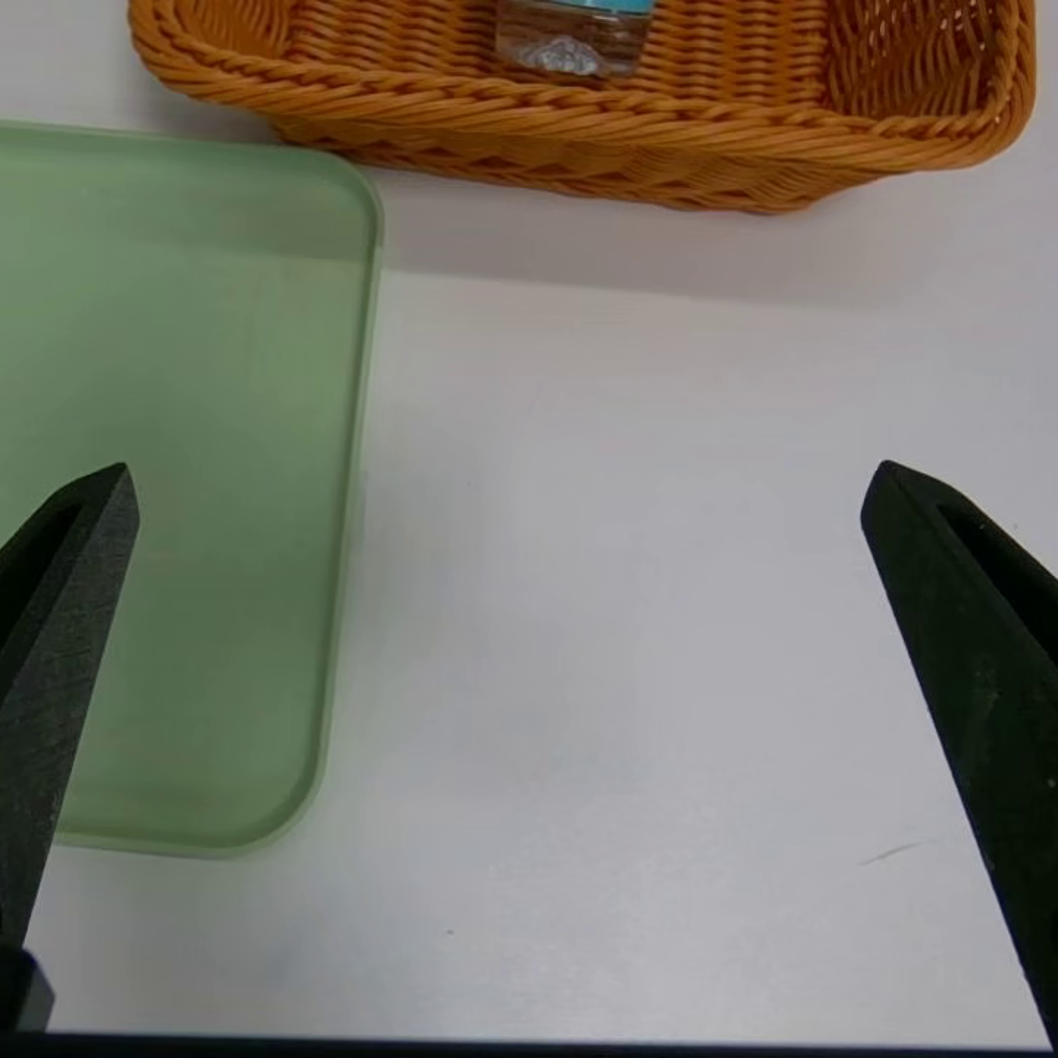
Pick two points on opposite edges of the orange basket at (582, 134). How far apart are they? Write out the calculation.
Actual size: about 25.7 cm
Opposite edges: (227, 107), (1033, 107)
Size in pixels = 1033 - 227 = 806 px
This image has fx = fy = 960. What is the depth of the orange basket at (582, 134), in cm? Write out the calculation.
Distance = focal length * actual size / size in pixels = 960 * 25.7 / 806 = 30.6 cm
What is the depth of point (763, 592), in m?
0.351
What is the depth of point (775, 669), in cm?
34.4
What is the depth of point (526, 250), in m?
0.383
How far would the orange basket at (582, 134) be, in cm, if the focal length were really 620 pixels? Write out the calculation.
Distance = focal length * actual size / size in pixels = 620 * 25.7 / 806 = 19.8 cm
